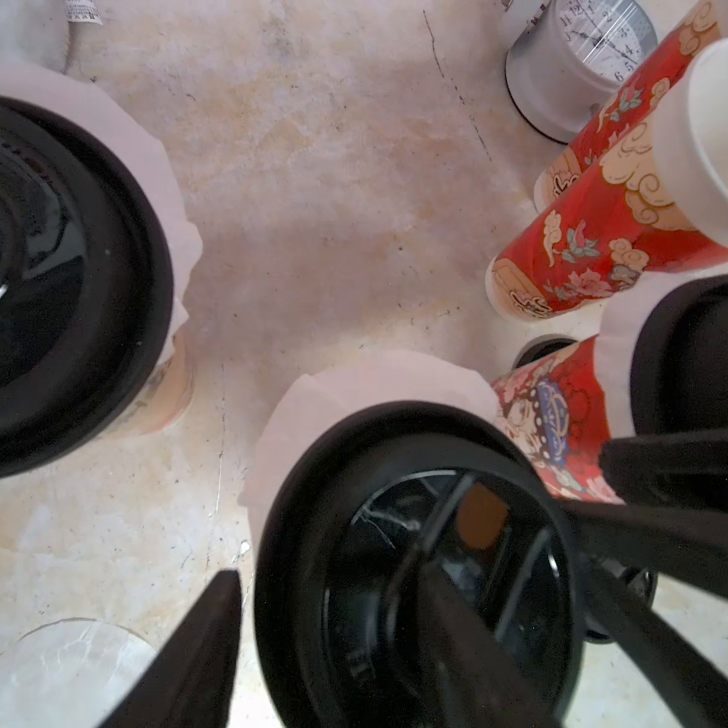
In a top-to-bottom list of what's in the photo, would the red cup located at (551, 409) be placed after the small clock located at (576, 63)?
yes

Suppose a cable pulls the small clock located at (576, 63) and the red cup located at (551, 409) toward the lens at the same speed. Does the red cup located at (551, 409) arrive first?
yes

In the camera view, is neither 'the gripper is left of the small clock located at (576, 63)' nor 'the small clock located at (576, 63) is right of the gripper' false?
yes

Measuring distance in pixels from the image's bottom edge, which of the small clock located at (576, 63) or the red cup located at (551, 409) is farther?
the small clock

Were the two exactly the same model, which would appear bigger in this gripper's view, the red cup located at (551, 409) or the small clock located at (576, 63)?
the red cup

